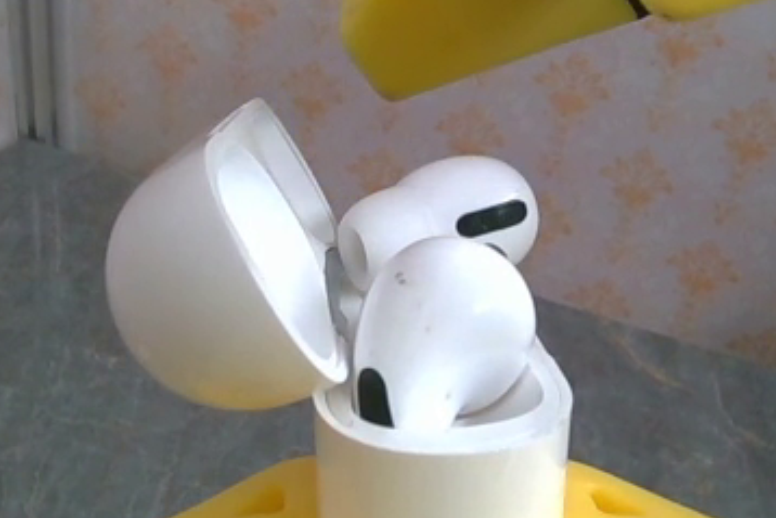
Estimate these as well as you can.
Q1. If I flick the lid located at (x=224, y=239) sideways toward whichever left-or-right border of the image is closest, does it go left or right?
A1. Left

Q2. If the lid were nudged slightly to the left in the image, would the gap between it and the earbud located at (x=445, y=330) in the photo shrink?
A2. No

